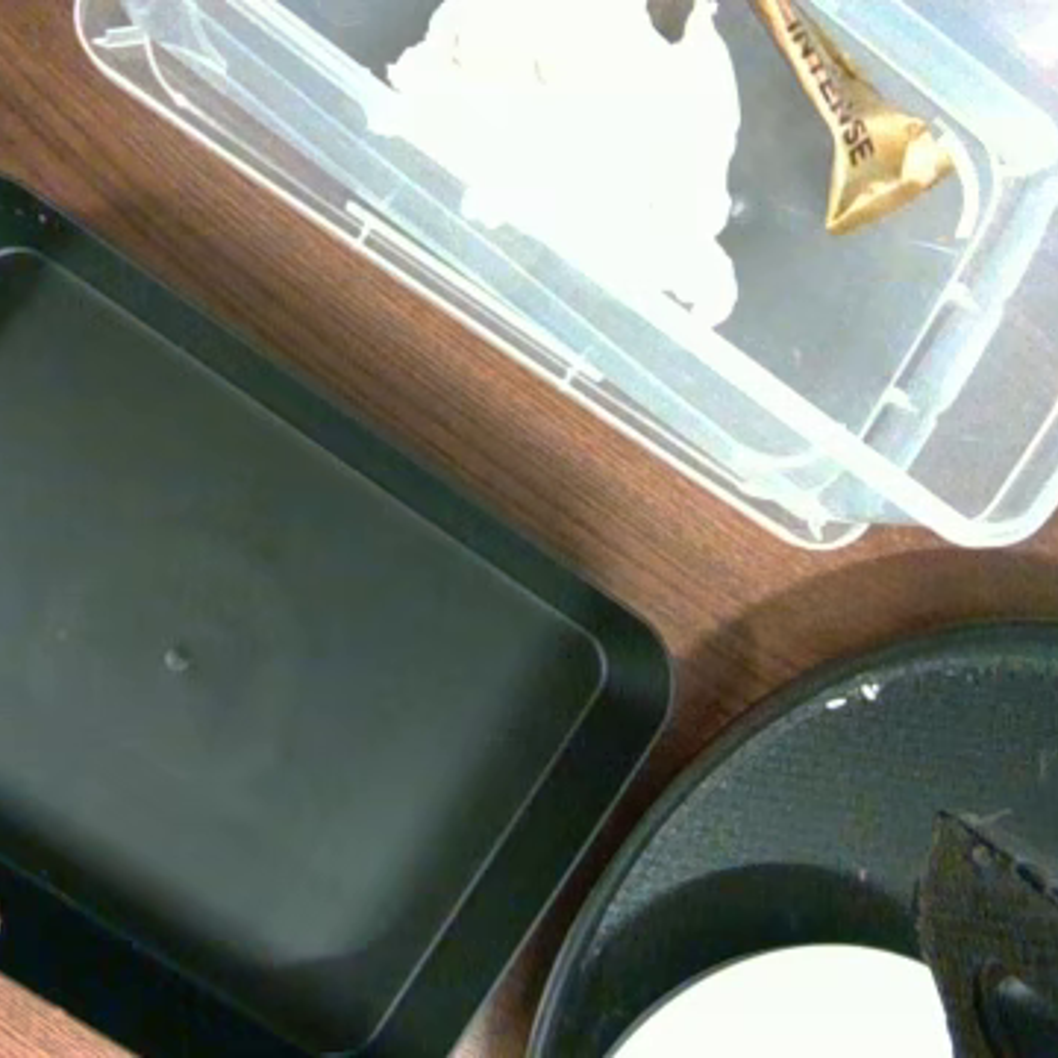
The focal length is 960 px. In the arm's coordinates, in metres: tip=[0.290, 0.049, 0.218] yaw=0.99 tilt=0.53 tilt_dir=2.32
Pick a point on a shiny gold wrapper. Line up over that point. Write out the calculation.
Shiny gold wrapper: pixel (889, 151)
Where the gripper would land: (365, 672)
Gap right in the picture: about 0.172 m
Gap up in the picture: about 0.179 m
Picture right, in the arm's axes = (cos(yaw), sin(yaw)) = (cos(0.99), sin(0.99)) = (0.549, 0.836)
Picture up, in the arm's axes = (-sin(yaw), cos(yaw)) = (-0.836, 0.549)
Move = gap right * picture right + gap up * picture up = 0.172 * (0.549, 0.836) + 0.179 * (-0.836, 0.549) = (-0.055, 0.242) m
Goal = tip + move = (0.290, 0.049) + (-0.055, 0.242) = (0.235, 0.291) m
Distance to move = sqrt((-0.055)^2 + 0.242^2) = 0.248 m
Lined up to begin with (within 0.02 m)? 0.248 >= 0.02, so no
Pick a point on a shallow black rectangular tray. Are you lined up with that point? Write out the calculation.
Shallow black rectangular tray: pixel (45, 592)
Where the gripper would land: (365, 672)
Gap right in the picture: about -0.103 m
Gap up in the picture: about 0.026 m
Picture right, in the arm's axes = (cos(yaw), sin(yaw)) = (cos(0.99), sin(0.99)) = (0.549, 0.836)
Picture up, in the arm's axes = (-sin(yaw), cos(yaw)) = (-0.836, 0.549)
Move = gap right * picture right + gap up * picture up = -0.103 * (0.549, 0.836) + 0.026 * (-0.836, 0.549) = (-0.078, -0.072) m
Goal = tip + move = (0.290, 0.049) + (-0.078, -0.072) = (0.212, -0.023) m
Distance to move = sqrt((-0.078)^2 + (-0.072)^2) = 0.106 m
Lined up (within 0.02 m)? 0.106 >= 0.02, so no
